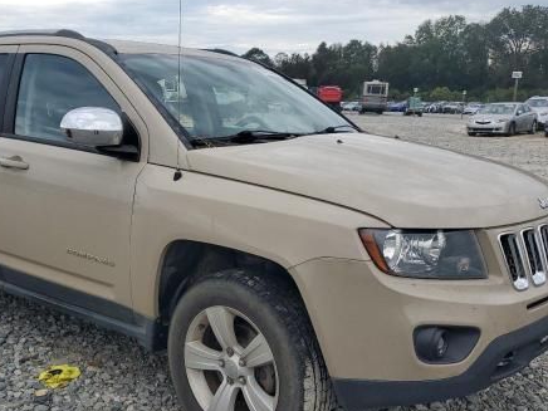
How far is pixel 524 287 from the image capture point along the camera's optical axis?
260 centimetres

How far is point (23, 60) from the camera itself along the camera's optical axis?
3.73 metres

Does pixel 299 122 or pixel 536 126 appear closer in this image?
pixel 299 122

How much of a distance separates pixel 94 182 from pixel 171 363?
0.96 metres

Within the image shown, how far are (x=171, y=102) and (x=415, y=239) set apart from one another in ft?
4.67

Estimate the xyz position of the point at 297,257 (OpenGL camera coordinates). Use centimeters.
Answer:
(9, -20, -251)

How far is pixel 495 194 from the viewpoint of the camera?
2.75 meters

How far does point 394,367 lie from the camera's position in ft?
7.98

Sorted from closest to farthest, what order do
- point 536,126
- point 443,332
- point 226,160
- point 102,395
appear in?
point 443,332 < point 226,160 < point 102,395 < point 536,126

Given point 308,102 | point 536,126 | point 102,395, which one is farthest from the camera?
point 536,126

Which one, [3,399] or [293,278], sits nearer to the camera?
[293,278]

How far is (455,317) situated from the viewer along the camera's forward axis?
94.1 inches

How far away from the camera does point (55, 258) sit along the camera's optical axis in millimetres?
3400

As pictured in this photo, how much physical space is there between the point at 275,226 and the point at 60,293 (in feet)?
4.84

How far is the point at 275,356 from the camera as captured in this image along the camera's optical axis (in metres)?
2.61

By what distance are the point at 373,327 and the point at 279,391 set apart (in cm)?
50

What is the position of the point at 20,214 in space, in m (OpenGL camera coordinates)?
(-1.39, -0.05, -3.53)

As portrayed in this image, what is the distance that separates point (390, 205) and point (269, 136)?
103 centimetres

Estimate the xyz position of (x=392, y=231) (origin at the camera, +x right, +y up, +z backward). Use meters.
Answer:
(0.43, -0.10, -2.43)

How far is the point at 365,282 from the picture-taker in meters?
2.40

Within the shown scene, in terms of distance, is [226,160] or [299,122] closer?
[226,160]

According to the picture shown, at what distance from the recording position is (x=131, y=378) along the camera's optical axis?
3.60 meters

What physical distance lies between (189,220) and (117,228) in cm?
46
